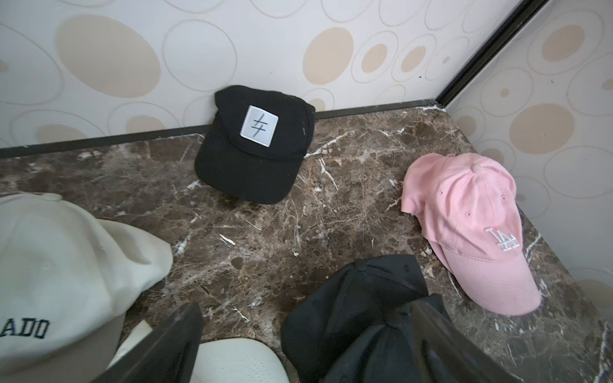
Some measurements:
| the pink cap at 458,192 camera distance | 35.8 centimeters |
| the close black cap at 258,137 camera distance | 35.0 centimeters |
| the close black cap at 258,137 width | 16.9 centimeters |
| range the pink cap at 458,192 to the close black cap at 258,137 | 34.3 centimeters |
